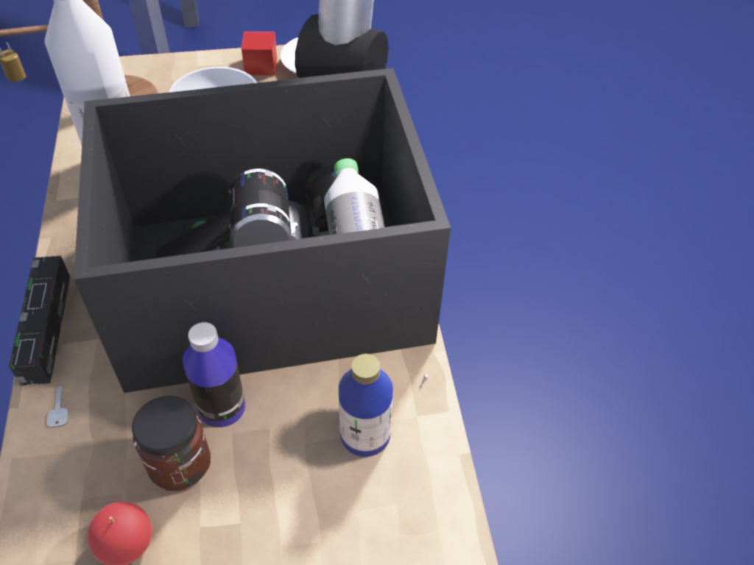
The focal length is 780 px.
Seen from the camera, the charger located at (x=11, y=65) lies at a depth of 115.3 cm.
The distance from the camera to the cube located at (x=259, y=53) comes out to 135.9 cm.
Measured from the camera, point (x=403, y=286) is 91.8 cm away.
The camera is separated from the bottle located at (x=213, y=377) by 86.0 cm.
